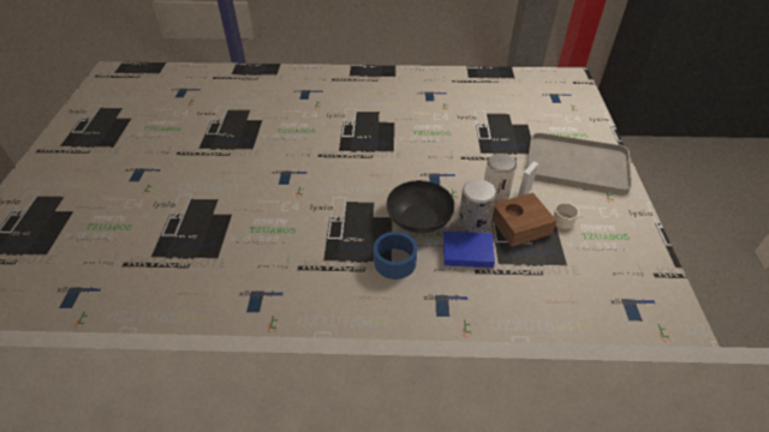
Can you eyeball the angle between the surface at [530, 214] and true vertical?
90 degrees
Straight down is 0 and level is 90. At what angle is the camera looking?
44 degrees
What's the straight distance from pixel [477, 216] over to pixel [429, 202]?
15 cm
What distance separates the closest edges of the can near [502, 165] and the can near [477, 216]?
3 cm
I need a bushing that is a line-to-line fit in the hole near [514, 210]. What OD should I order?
4 cm
